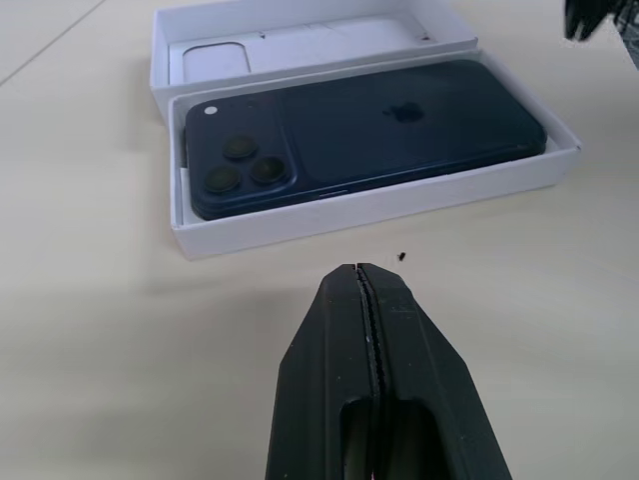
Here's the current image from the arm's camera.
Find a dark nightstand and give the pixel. Not visible
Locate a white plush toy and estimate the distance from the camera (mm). Can't see any white plush toy
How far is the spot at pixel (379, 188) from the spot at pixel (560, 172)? 83mm
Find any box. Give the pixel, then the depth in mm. (379, 204), 158mm
